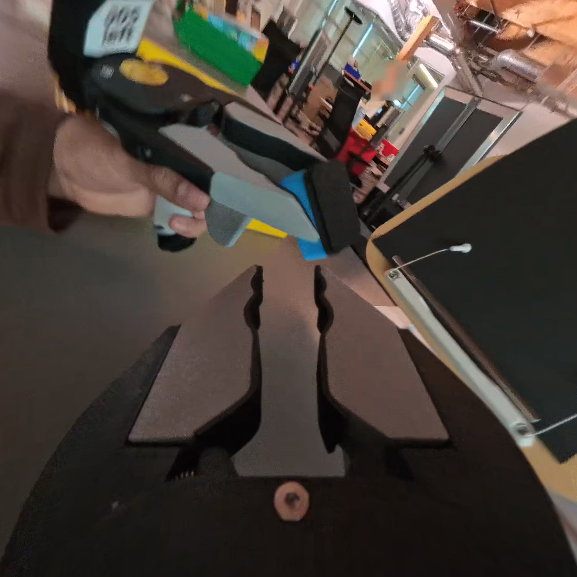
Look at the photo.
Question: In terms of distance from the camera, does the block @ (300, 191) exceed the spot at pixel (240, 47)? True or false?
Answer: False.

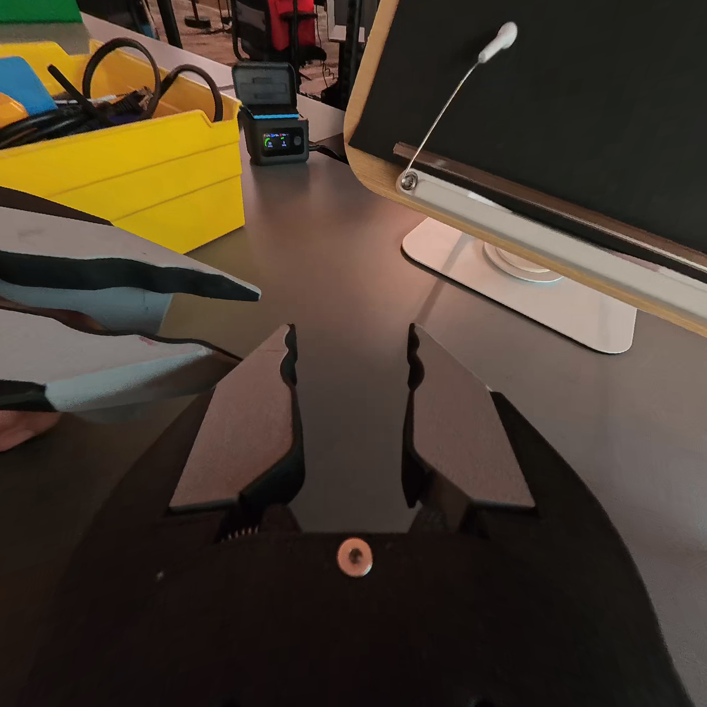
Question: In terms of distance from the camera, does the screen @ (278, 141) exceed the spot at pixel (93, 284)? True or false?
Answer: True.

